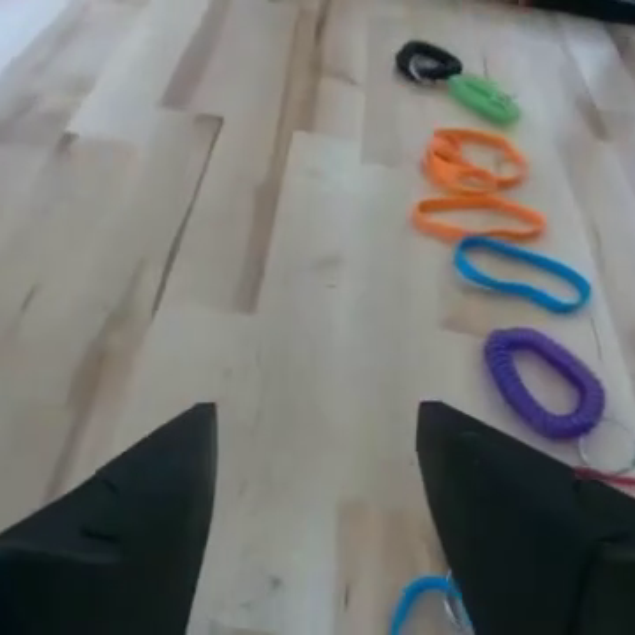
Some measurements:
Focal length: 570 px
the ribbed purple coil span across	5.7 centimeters.
